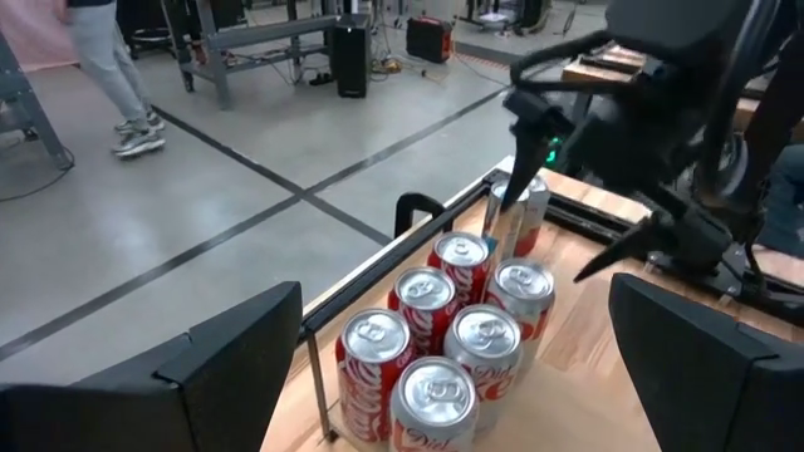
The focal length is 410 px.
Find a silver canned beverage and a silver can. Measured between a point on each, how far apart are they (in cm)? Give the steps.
Silver canned beverage: pixel (434, 397), depth ≈ 28.6 cm
Silver can: pixel (500, 224), depth ≈ 58.9 cm
Offset across the image ≈ 17.3 cm
Depth offset = 58.9 - 28.6 = 30.3 cm
Total distance = sqrt(offset across the image^2 + depth offset^2) = sqrt(17.3^2 + 30.3^2) = 34.9 cm
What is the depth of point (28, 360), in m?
1.43
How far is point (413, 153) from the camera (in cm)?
285.5
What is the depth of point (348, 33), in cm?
343.9
